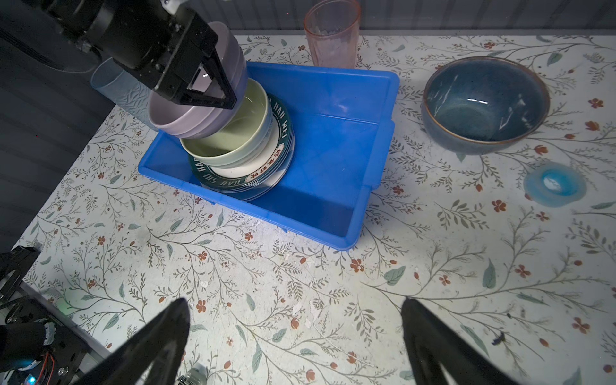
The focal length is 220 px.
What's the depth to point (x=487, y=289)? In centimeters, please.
26.5 centimeters
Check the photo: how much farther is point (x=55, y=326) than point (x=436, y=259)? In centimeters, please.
9.3 centimeters
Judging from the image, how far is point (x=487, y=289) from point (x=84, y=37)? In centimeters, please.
45.4 centimeters
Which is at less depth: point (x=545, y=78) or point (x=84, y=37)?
point (x=84, y=37)
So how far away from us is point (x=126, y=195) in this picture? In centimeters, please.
47.2 centimeters
